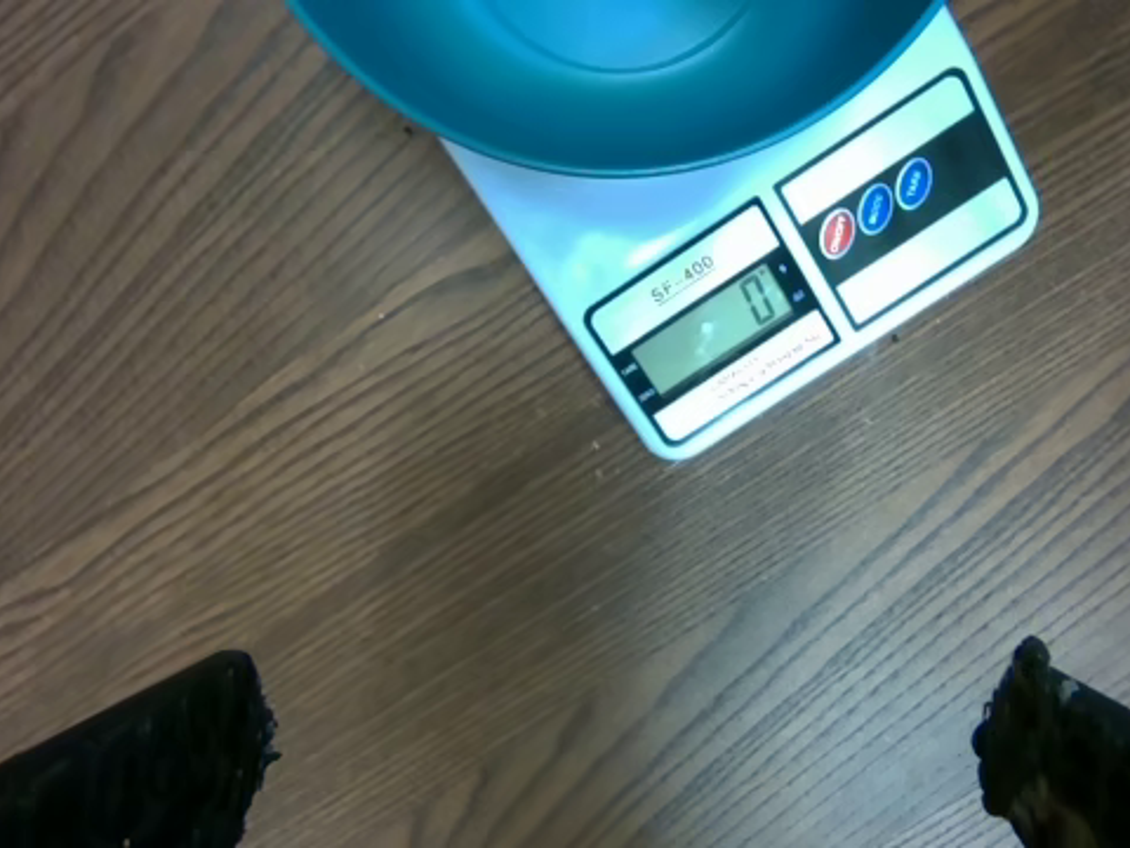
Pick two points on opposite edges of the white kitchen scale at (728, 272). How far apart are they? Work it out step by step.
Real size ≈ 15.2 cm
Edges: (556, 309), (970, 53)
Size in pixels = √((970 - 556)² + (309 - 53)²) = 487 px
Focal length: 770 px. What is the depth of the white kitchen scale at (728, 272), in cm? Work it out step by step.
Depth = focal length × real size / size in pixels = 770 × 15.2 / 487 = 24.0 cm
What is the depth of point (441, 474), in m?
0.279
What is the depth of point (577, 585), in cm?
28.7
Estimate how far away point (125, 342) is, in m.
0.269
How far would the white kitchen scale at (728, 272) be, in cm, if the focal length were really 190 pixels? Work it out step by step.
Depth = focal length × real size / size in pixels = 190 × 15.2 / 487 = 5.9 cm
